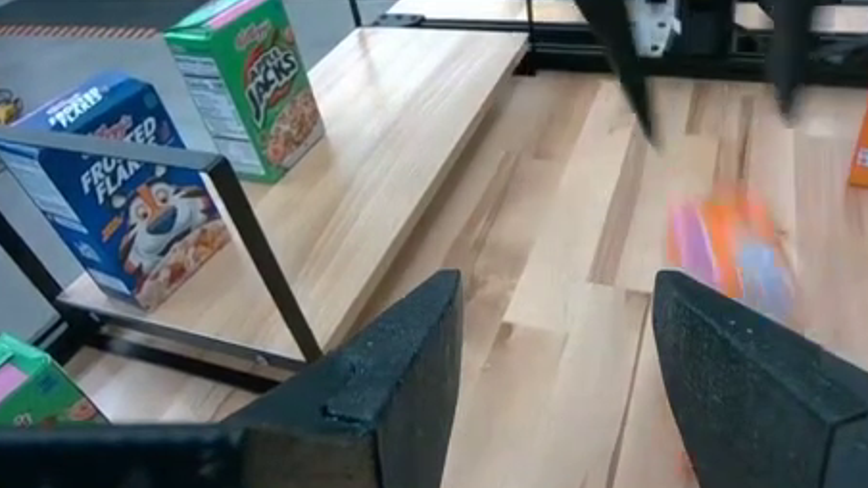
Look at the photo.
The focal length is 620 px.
how much left or right till im lined up with the blue cereal box seen at (133, 214)
(A) left: 219 mm (B) right: 219 mm
A
Gripper needs to go left or right to reach the green cereal box seen at (231, 41)?
(A) right (B) left
B
How far ahead of the fingertips, along the gripper's axis, is the blue cereal box seen at (133, 214)?
(A) 62 mm (B) 118 mm (C) 226 mm
C
